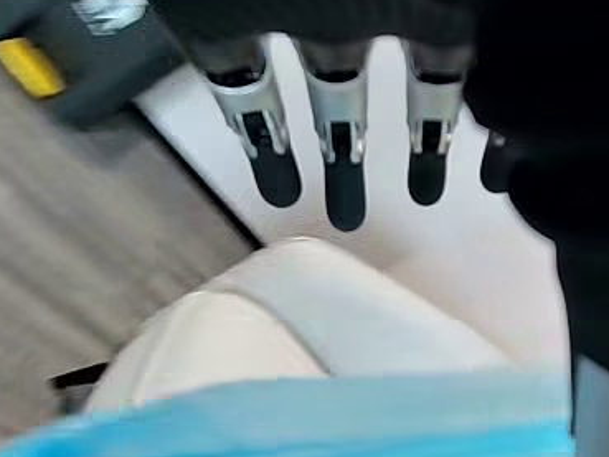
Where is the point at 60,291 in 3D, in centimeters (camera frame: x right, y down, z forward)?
(-45.5, 12.7, 104.4)

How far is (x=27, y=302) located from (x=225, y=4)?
3.345 feet

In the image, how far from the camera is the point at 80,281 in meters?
1.101

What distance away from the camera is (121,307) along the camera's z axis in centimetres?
115.8

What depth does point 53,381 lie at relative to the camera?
2.987 ft

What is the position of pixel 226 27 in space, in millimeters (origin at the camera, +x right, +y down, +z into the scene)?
(-11, -30, 84)

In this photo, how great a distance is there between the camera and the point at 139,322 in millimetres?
1181

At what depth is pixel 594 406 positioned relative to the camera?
0.189 feet

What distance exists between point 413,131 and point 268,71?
0.062 meters

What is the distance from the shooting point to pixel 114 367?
662mm

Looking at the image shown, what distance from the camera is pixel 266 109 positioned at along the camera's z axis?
0.153m

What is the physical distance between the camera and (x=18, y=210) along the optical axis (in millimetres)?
1077

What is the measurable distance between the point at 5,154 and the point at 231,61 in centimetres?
115.8

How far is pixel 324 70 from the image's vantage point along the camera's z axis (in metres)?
0.136

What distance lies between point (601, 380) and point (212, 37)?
7.8cm

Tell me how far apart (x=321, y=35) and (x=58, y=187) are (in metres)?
1.242

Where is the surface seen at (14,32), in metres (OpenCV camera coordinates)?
(-0.561, -0.377, 1.187)
